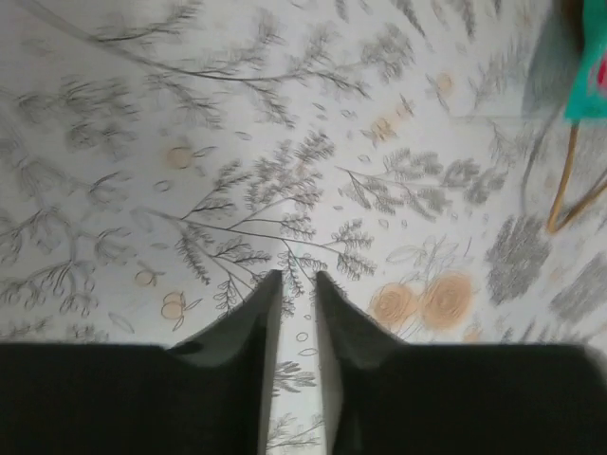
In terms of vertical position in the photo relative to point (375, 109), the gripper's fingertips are further down.
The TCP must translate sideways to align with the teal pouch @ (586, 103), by 15.2 centimeters to the right.
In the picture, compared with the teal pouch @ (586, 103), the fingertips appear lower.
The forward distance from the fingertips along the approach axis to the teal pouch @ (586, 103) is 9.3 centimeters.
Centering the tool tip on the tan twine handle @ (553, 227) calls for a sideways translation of 17.3 centimeters to the right.
